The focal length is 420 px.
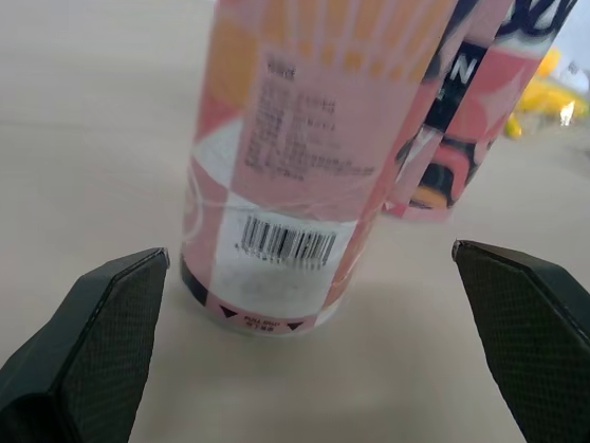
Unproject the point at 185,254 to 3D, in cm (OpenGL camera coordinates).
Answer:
(-3.7, -1.1, -14.0)

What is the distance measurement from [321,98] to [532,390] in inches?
2.75

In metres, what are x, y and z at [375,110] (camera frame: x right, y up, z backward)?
(0.018, 0.025, -0.095)

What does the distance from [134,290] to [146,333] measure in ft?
0.037

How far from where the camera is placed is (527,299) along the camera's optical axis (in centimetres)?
7.4

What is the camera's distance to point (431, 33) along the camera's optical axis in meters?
0.084

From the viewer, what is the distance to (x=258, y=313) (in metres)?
0.133

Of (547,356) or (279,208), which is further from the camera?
(279,208)

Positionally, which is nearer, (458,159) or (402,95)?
(402,95)

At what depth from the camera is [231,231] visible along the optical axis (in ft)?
0.392

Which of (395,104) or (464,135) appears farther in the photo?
(464,135)

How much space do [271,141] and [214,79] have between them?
2.3 cm

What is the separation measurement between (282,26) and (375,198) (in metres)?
0.052

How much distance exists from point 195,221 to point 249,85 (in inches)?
1.98

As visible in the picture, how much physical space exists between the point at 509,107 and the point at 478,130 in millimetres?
18

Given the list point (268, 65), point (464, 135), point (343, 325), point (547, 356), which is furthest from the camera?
point (464, 135)

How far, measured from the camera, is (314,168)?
10.2 cm

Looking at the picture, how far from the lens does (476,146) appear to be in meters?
0.207

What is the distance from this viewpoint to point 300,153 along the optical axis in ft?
0.328

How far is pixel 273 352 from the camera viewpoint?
13.5cm

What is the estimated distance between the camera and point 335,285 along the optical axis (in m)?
0.136

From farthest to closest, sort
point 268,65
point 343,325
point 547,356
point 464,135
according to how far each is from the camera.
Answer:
point 464,135 → point 343,325 → point 268,65 → point 547,356

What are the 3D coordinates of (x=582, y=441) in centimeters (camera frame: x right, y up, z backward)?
(4.3, -3.3, -6.1)
